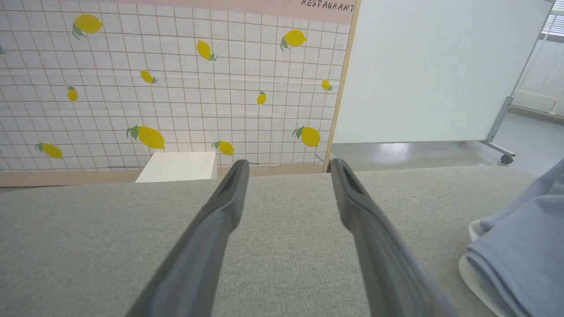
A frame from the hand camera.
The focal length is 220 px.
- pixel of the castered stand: (506, 159)
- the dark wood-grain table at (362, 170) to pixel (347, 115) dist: not in this picture
